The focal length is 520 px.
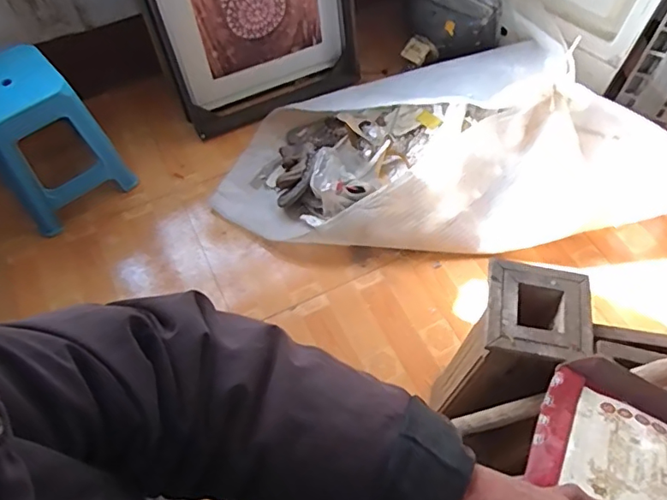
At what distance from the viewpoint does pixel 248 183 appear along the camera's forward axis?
76.21 inches

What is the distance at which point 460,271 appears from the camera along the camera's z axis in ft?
5.790

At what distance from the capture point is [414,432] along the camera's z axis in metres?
0.394

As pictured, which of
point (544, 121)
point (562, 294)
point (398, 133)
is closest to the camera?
point (562, 294)

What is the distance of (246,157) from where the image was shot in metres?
1.986

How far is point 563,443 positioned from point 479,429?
0.490m

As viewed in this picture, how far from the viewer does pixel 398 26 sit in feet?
7.411

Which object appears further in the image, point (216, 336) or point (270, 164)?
point (270, 164)

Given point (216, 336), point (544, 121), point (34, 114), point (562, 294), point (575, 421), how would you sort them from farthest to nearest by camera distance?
point (544, 121) > point (34, 114) > point (562, 294) > point (575, 421) > point (216, 336)

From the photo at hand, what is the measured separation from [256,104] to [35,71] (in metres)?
0.832

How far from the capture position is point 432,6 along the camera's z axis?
2.052 meters

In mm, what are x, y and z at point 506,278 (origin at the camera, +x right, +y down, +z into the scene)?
(301, 50, 915)

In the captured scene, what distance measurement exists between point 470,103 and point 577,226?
56.7cm

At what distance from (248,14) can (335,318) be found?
113.7cm

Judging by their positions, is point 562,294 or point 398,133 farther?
point 398,133

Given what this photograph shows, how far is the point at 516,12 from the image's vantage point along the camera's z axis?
2.058 meters

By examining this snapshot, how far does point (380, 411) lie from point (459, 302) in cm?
136.6

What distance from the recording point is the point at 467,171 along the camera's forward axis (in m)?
1.755

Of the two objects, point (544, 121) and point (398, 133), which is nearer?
point (544, 121)

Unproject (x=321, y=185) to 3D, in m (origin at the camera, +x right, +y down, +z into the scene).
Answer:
(-0.038, -0.205, 1.665)

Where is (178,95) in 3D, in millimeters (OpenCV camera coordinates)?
(-616, -615, 2082)

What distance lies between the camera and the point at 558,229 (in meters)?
1.823

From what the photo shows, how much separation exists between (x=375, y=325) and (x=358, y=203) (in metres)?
0.401
